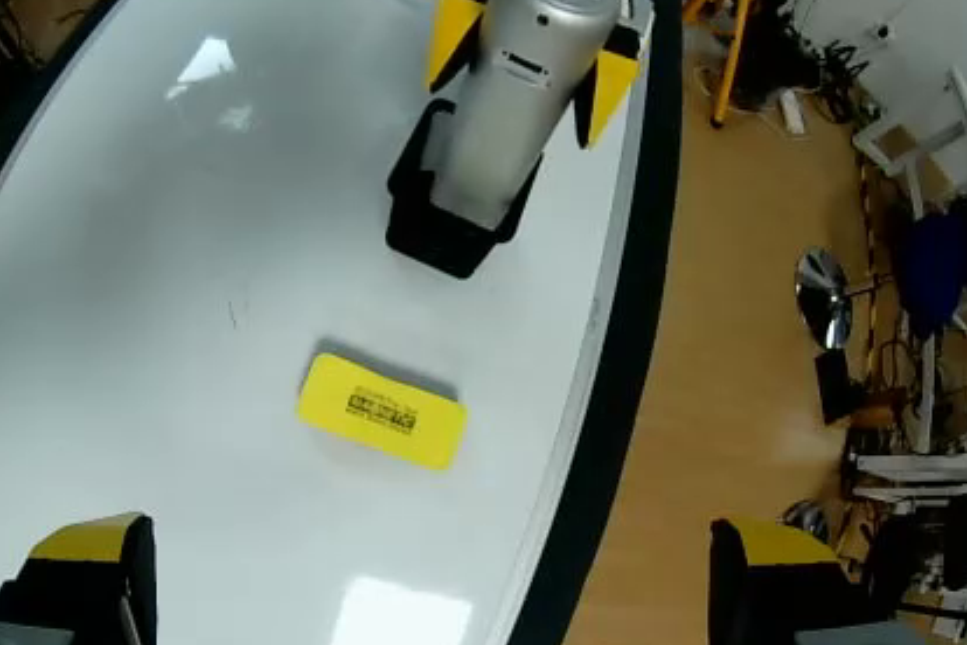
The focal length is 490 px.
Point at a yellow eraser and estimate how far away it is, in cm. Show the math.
Location: (351, 400)
Endpoints: (306, 383), (459, 442)
Size in the image = √((459 − 306)² + (442 − 383)²) = 164 px
Real size ≈ 10.8 cm
Depth = focal length × real size / size in the image = 490 × 10.8 / 164 = 32.3 cm
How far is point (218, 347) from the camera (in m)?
0.34
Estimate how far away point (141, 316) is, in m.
0.34
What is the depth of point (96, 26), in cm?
38.5
